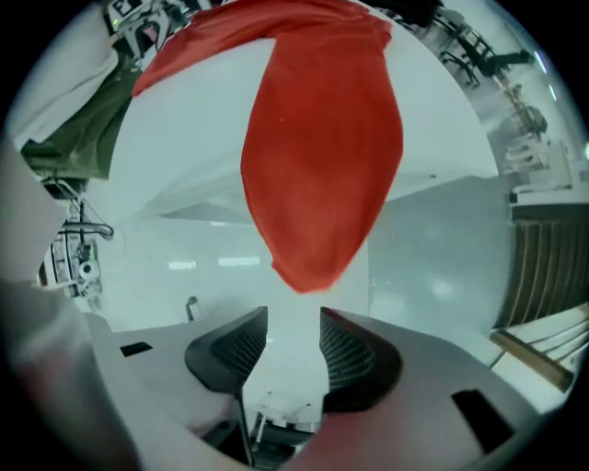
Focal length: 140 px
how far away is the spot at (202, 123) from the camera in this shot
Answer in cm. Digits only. 9.3
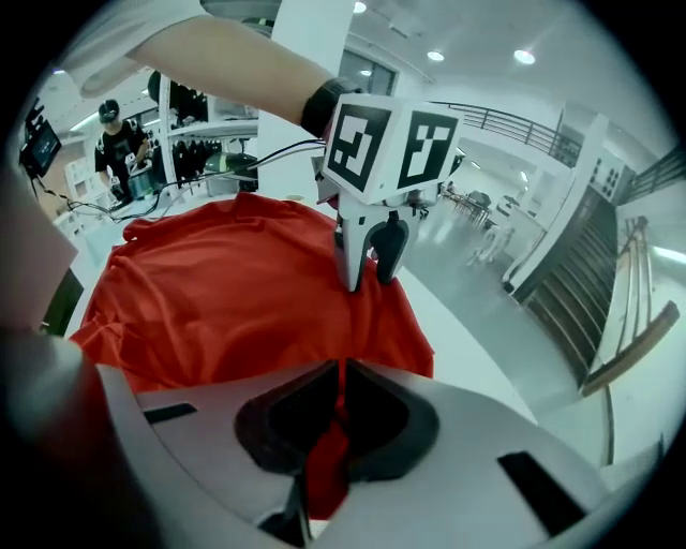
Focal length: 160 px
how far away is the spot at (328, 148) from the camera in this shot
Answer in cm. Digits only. 10.4
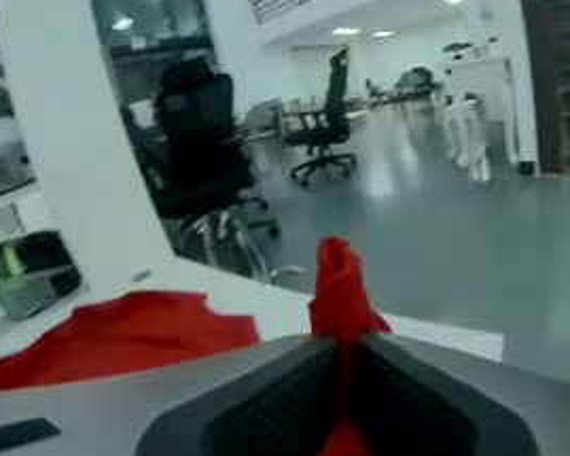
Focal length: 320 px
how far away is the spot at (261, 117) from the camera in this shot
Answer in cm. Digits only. 348.0
